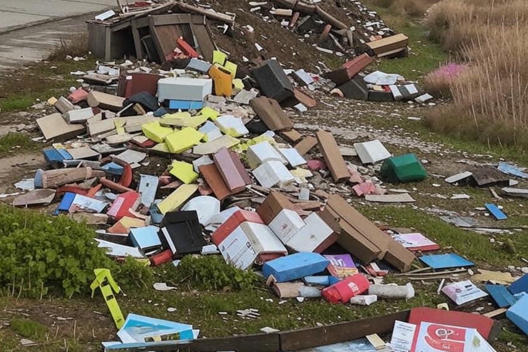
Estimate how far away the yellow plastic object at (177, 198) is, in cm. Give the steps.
Edges: (161, 213), (197, 184)
Physical size ≈ 39.9 cm
Apparent size = sqrt((197 - 161)^2 + (213 - 184)^2) = 46 px
Focal length ≈ 740 px
Distance from the camera = focal length * physical size / apparent size = 740 * 39.9 / 46 = 641.9 cm
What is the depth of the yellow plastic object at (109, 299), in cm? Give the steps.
Edges: (93, 272), (124, 323)
Physical size ≈ 37.6 cm
Apparent size = sqrt((124 - 93)^2 + (323 - 272)^2) = 60 px
Distance from the camera = focal length * physical size / apparent size = 740 * 37.6 / 60 = 463.7 cm
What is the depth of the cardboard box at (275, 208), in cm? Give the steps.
Edges: (258, 215), (287, 197)
Physical size ≈ 26.7 cm
Apparent size = sqrt((287 - 258)^2 + (215 - 197)^2) = 34 px
Distance from the camera = focal length * physical size / apparent size = 740 * 26.7 / 34 = 581.1 cm
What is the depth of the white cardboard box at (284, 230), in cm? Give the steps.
Edges: (298, 213), (276, 236)
Physical size ≈ 24.3 cm
Apparent size = sqrt((298 - 276)^2 + (236 - 213)^2) = 32 px
Distance from the camera = focal length * physical size / apparent size = 740 * 24.3 / 32 = 561.9 cm
